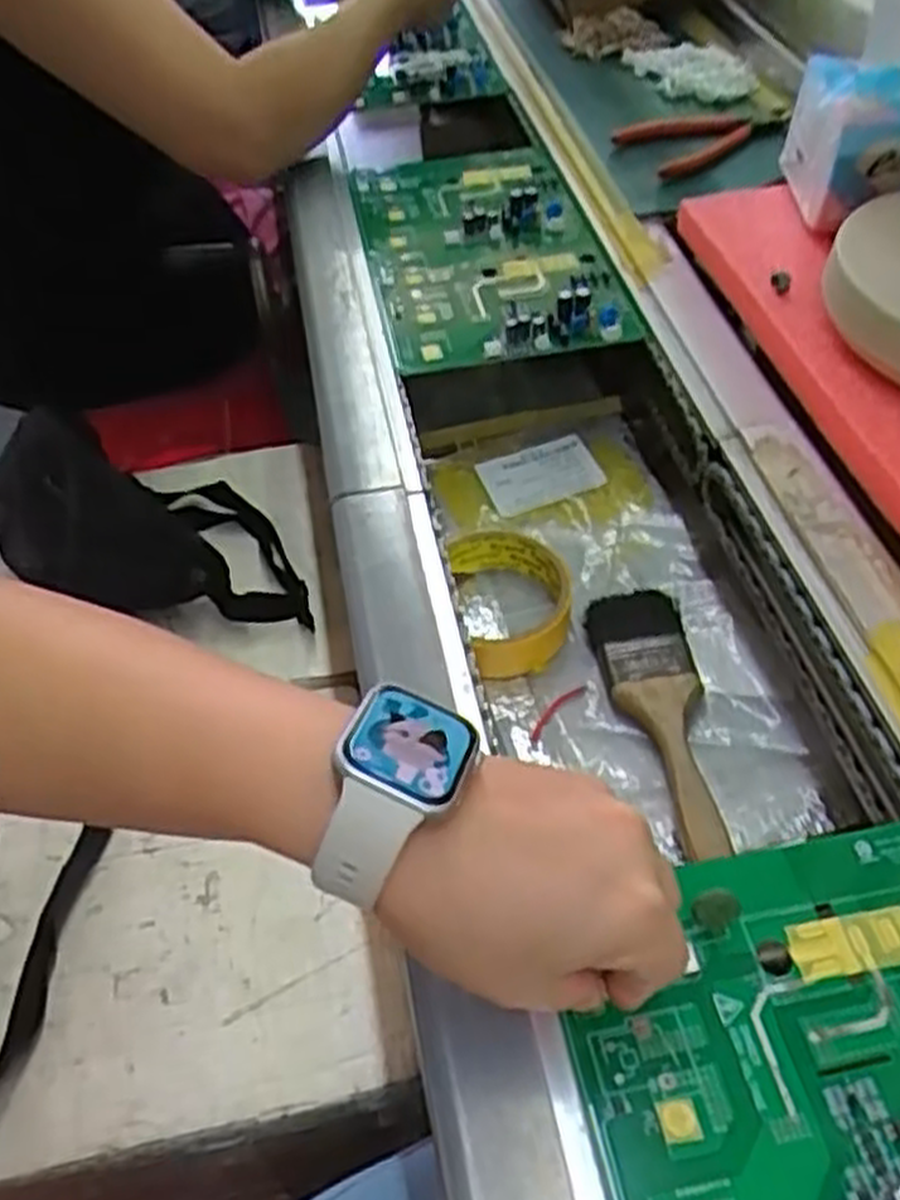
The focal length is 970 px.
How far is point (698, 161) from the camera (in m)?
0.77
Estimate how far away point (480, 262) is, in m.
0.69
